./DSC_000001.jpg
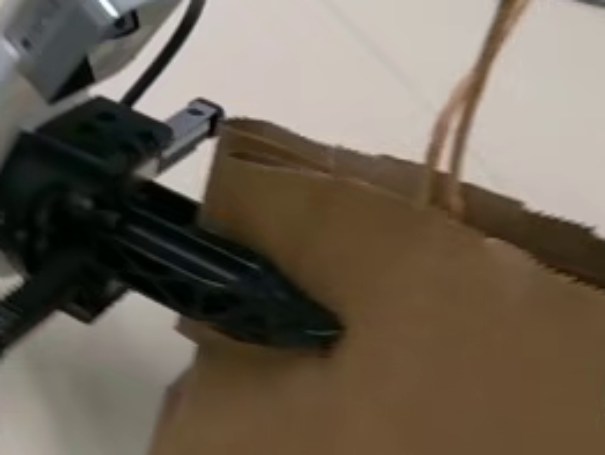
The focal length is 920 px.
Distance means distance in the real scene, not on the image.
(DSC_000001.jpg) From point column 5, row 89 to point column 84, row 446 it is 17 centimetres.
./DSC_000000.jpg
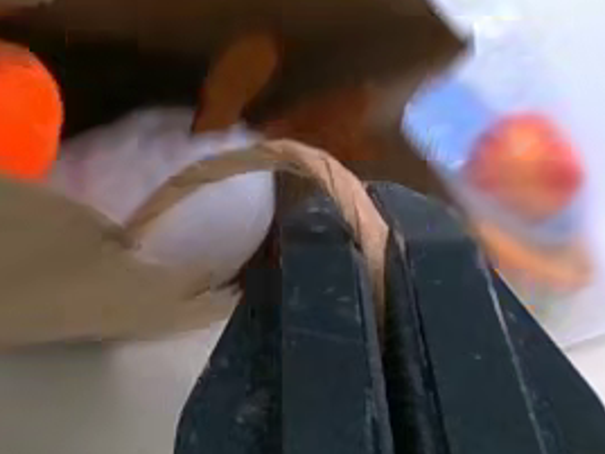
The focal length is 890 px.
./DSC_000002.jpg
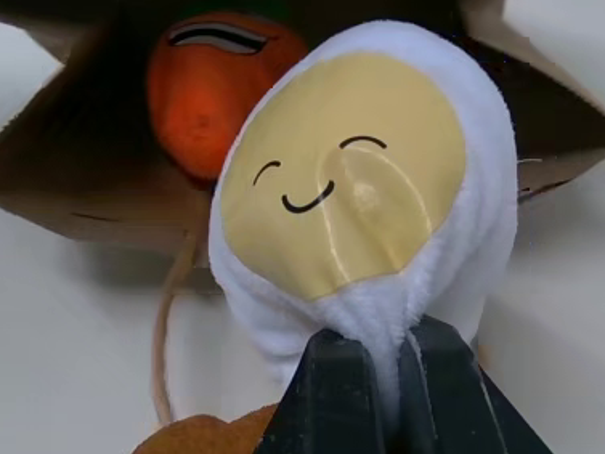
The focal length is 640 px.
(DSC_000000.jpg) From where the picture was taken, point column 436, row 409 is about 6 centimetres away.
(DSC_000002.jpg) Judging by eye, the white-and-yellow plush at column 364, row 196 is 10 centimetres from the camera.
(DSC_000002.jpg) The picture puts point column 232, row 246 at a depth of 12 centimetres.
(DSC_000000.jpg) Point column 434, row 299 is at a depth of 7 centimetres.
